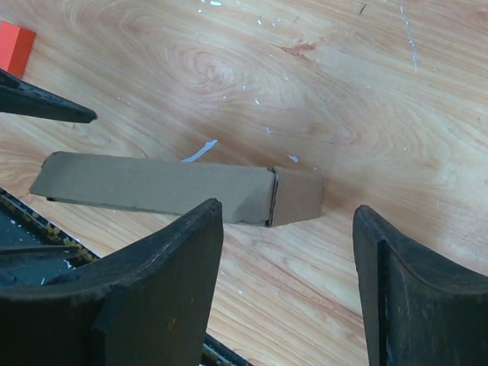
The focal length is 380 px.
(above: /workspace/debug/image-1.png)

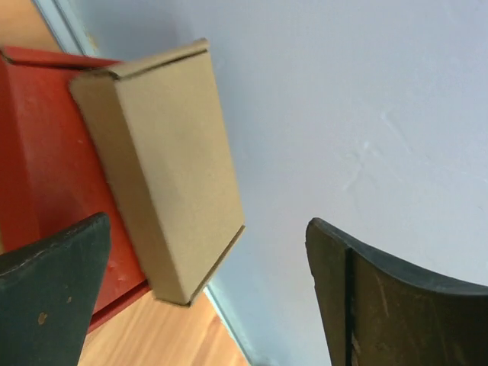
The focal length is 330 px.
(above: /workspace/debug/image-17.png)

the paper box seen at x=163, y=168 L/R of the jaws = left
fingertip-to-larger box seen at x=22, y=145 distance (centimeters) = 8
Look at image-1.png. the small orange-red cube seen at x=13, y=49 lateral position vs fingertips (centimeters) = left 23
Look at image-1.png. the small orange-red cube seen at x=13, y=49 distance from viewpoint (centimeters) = 31
